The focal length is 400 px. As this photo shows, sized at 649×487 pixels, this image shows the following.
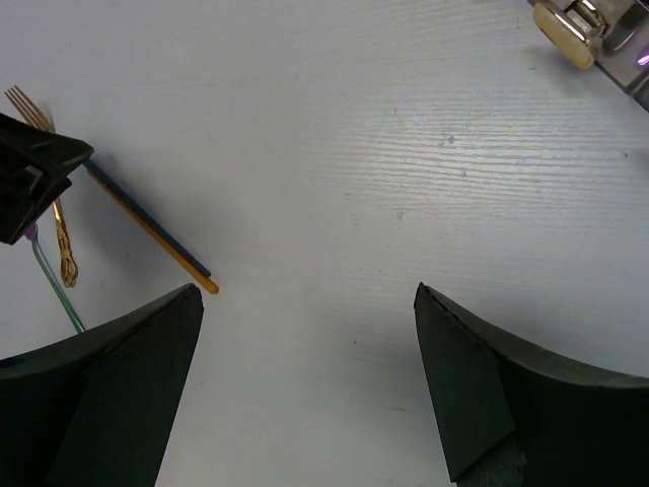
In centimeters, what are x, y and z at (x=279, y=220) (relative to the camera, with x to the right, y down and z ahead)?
(-3.4, -2.2, 29.8)

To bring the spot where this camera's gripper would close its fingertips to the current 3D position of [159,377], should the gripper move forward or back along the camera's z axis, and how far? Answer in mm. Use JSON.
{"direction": "back", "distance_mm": 38}

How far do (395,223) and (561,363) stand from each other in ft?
0.61

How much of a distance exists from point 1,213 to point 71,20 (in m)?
0.23

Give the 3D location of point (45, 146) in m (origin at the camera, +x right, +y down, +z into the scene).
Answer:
(-0.213, -0.078, 0.299)

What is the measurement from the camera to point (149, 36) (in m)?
0.34

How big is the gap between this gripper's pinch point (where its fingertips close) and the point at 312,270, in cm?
13.9

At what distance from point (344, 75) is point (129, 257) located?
9.87 inches

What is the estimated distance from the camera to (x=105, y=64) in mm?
368

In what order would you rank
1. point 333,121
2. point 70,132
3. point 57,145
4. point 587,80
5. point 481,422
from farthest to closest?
point 70,132 > point 57,145 > point 333,121 > point 587,80 > point 481,422

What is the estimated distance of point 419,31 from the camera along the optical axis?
250 mm

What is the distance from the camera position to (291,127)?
0.29 metres

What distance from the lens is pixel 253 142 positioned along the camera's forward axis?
30.5 centimetres

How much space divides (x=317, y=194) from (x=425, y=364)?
0.566 feet

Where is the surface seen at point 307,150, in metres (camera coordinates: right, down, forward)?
(-0.012, -0.071, 0.286)

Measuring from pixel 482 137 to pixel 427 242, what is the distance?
0.234 ft

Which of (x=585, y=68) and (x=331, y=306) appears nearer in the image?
(x=585, y=68)

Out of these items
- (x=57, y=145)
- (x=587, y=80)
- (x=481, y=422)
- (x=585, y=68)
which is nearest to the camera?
(x=481, y=422)

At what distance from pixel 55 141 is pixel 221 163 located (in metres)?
0.13

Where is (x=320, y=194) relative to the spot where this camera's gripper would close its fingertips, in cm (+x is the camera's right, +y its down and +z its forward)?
(0.4, -5.6, 13.4)

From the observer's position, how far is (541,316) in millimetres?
228

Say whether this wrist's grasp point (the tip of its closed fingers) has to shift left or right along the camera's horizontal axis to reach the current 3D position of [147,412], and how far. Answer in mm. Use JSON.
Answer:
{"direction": "left", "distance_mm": 41}

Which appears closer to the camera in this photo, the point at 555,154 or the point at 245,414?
the point at 555,154

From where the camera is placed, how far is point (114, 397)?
88 millimetres

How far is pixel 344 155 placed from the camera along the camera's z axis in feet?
0.90

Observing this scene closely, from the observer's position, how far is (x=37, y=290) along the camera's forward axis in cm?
42.9

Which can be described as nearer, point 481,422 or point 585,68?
point 481,422
